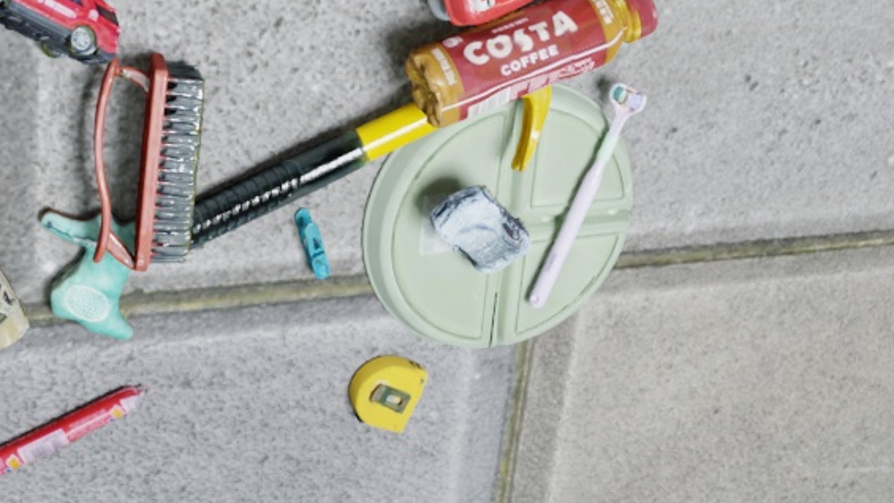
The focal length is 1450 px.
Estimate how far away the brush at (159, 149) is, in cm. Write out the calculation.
Edges: (155, 53), (135, 271)
Physical span parallel to the image plane ≈ 14.6 cm
Span in the image = √((155 − 135)² + (271 − 53)²) = 219 px
Depth = focal length × physical span ÷ span in the image = 1450 × 14.6 ÷ 219 = 96.7 cm
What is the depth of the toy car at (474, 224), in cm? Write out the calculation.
Edges: (446, 196), (515, 261)
Physical span parallel to the image plane ≈ 6.9 cm
Span in the image = √((515 − 446)² + (261 − 196)²) = 95 px
Depth = focal length × physical span ÷ span in the image = 1450 × 6.9 ÷ 95 = 105.3 cm
